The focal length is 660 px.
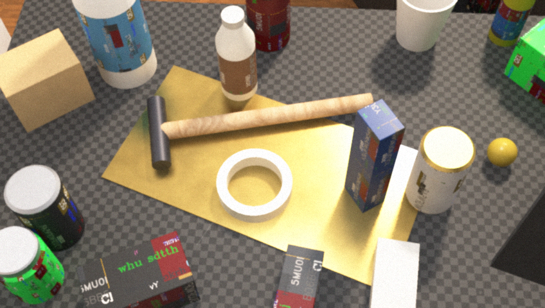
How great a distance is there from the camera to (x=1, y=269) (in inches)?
29.29

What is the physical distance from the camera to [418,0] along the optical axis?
1.024 metres

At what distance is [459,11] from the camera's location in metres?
2.257

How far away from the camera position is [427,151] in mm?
792

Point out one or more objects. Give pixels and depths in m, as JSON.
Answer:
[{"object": "box", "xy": [140, 277], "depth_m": 0.775}, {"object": "bottle", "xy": [236, 55], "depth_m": 0.892}, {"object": "hammer", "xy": [236, 120], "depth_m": 0.937}, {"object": "can", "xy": [439, 169], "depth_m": 0.783}]

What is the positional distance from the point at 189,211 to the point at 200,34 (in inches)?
12.30

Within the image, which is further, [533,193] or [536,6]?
[536,6]

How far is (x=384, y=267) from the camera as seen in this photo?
81.3 centimetres

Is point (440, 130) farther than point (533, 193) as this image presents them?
No

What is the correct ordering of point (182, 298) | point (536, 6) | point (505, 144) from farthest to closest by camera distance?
point (536, 6)
point (505, 144)
point (182, 298)

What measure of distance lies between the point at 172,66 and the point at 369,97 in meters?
0.306

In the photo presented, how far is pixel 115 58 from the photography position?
0.938 metres

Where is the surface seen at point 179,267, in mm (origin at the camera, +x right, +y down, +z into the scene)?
(-110, 135, 780)

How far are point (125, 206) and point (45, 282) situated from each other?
15.3cm

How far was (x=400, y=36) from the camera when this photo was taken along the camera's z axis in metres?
1.021

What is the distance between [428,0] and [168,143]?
455mm

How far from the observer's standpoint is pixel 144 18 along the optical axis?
931mm

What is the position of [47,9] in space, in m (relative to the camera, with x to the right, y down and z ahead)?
(-0.369, -0.237, 1.086)
